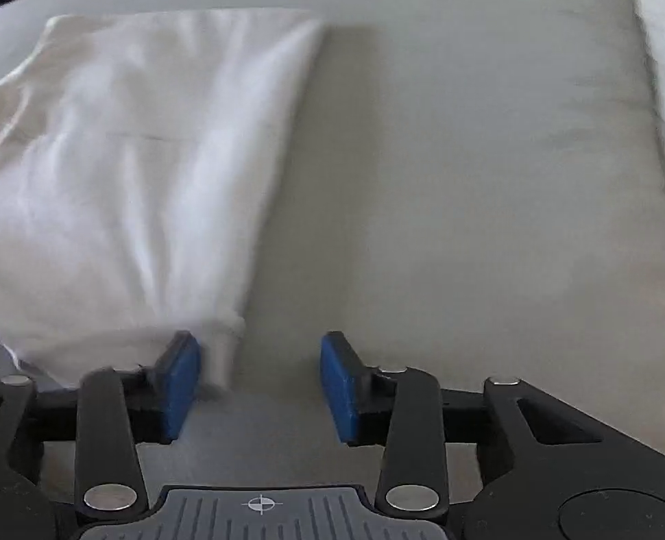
The camera sees the surface at (601, 26) at a depth of 340mm.
When the surface at (624, 313) and the surface at (17, 201) are compared by distance to the camera, the closer is the surface at (624, 313).
Comparing how far the surface at (375, 320) and the surface at (134, 129) are from the camera, the nearer is the surface at (375, 320).
In camera coordinates, the surface at (192, 155) has a depth of 234mm.
